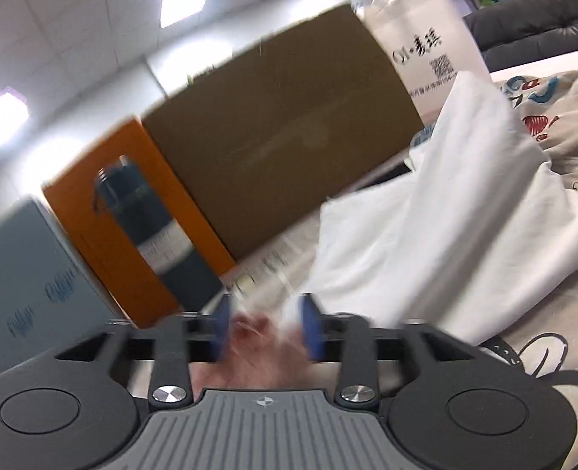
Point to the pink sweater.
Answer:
(260, 350)

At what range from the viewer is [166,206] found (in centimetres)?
44.1

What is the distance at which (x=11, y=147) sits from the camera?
8.888 feet

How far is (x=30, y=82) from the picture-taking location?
6.653 ft

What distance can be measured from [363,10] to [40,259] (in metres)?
0.708

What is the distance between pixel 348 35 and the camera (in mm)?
476

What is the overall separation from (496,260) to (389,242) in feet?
0.292

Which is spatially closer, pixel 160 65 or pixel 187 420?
pixel 187 420

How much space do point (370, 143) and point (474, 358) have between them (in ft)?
1.636

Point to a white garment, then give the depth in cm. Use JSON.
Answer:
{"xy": [444, 239], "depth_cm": 16.5}

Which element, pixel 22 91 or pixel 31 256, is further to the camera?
pixel 22 91

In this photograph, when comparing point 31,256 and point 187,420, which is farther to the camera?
point 31,256

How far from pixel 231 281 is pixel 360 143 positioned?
308mm

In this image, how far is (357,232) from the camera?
26.9 centimetres

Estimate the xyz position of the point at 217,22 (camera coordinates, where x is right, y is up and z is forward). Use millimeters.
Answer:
(-917, 2883, 3584)

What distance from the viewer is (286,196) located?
503mm

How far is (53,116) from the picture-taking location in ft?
9.685

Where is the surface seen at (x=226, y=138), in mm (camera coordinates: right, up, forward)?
(-93, 145, 464)

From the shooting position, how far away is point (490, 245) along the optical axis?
0.158 m
